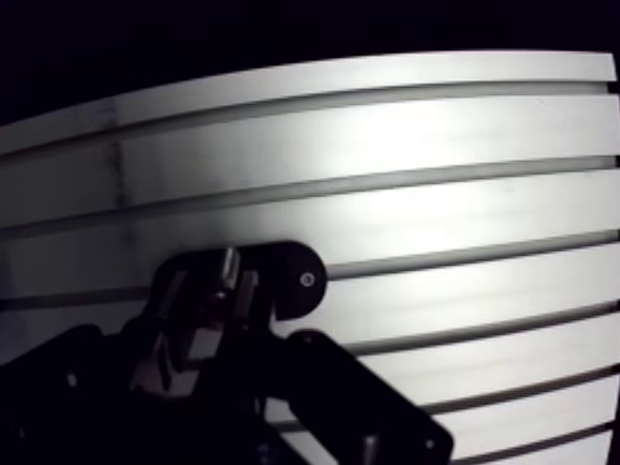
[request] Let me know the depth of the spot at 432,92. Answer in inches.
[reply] approximately 10.6in
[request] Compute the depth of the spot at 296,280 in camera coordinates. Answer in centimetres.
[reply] approximately 26.4cm
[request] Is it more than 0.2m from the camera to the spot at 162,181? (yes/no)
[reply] yes
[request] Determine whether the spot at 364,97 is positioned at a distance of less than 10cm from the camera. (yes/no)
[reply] no
